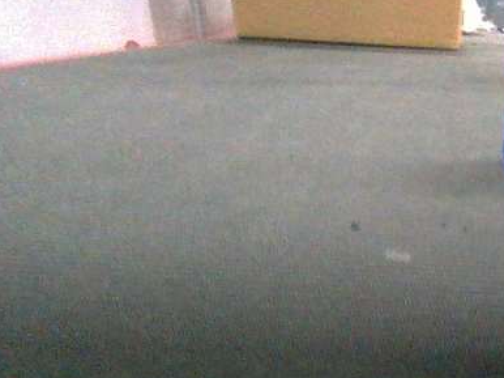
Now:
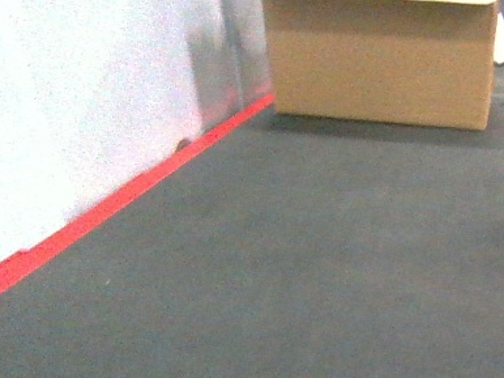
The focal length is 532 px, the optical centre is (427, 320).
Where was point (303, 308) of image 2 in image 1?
[263, 102]
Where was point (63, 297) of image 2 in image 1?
out of view
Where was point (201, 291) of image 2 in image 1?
[141, 94]
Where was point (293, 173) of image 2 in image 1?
[254, 56]
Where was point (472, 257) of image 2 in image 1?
[454, 90]
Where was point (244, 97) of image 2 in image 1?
[203, 24]
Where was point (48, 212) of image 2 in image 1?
out of view
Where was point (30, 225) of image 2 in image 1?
out of view
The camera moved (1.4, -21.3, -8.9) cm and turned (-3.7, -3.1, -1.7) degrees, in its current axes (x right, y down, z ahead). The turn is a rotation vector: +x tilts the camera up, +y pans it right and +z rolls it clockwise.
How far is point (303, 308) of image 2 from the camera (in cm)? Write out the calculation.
In image 1: (263, 102)
Lens distortion: small
With the camera's turn undone = (263, 102) rotated by (3.7, 3.1, 1.7) degrees = (297, 60)
Disparity in y = 60 - 308 = -248 px
Pixels from centre = 60 - 320 = -260 px
Depth = (focal length * move down - pixels from centre * move ahead) / disparity = (532 * (-21.3) - (-260) * (-8.9)) / (-248) = (-11331.6 - 2314) / (-248) = -13645.6 / (-248) = 55.0 cm
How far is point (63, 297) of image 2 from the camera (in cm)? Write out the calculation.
In image 1: out of view, so can't triangulate
Estimated depth ≈ 54.6 cm
